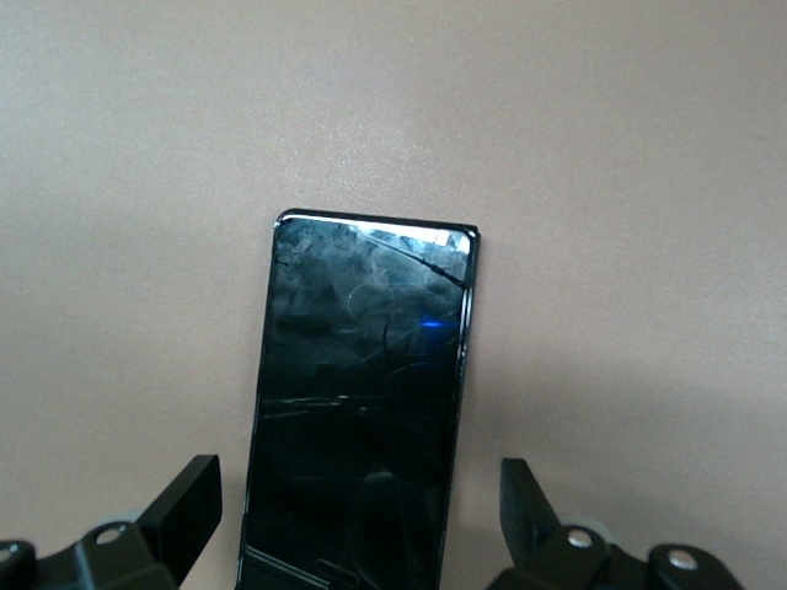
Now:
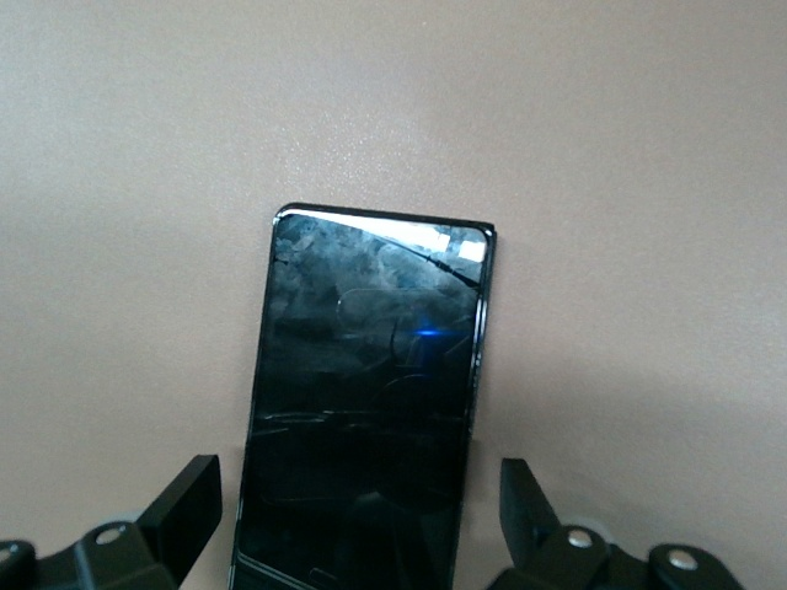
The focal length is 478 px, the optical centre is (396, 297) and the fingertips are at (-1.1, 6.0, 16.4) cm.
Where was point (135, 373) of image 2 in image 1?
[149, 367]
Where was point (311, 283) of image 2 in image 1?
[310, 282]
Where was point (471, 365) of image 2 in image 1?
[457, 356]
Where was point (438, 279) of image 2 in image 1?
[426, 278]
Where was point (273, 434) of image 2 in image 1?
[281, 418]
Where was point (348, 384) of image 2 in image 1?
[345, 374]
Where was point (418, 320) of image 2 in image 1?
[408, 315]
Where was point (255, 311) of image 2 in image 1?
[258, 309]
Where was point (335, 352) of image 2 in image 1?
[332, 345]
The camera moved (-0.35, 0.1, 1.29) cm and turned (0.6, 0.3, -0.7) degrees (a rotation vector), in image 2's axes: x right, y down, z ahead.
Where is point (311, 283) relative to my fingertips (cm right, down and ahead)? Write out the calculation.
Same point in image 1: (310, 282)
Lens distortion: small
With the camera's turn undone = (310, 282) rotated by (-0.6, -0.3, 0.7) degrees = (308, 286)
Shift in x = 308 - 311 = -3 px, too small to triangulate
Estimated depth ~ 15.8 cm
Right of the camera = (x - centre x) * depth / focal length = (311 - 396) * 15.8 / 478 = -2.8 cm
Down from the camera = (y - centre y) * depth / focal length = (283 - 297) * 15.8 / 478 = -0.5 cm
From the fingertips = (right, down, depth) - fingertips = (-2.8, -0.5, 15.8) - (-1.1, 6.0, 16.4) = (-1.7, -6.5, -0.6) cm
Between the fingers? no
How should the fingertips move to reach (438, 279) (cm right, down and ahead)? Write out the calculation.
Same point in image 1: (426, 278)
Lens distortion: small
With the camera's turn undone = (426, 278) rotated by (-0.6, -0.3, 0.7) degrees = (424, 283)
Shift in x = 424 - 438 = -14 px
Pixels from centre = 424 - 396 = 28 px
Depth = (focal length * move right - pixels from centre * move ahead) / shift = (478 * (-0.35) - 28 * 1.29) / (-14) = (-167.3 - 36.12) / (-14) = -203.42 / (-14) = 14.5 cm
Right of the camera = (x - centre x) * depth / focal length = (438 - 396) * 14.5 / 478 = 1.3 cm
Down from the camera = (y - centre y) * depth / focal length = (279 - 297) * 14.5 / 478 = -0.5 cm
From the fingertips = (right, down, depth) - fingertips = (1.3, -0.5, 14.5) - (-1.1, 6.0, 16.4) = (2.4, -6.5, -1.9) cm
Between the fingers? no
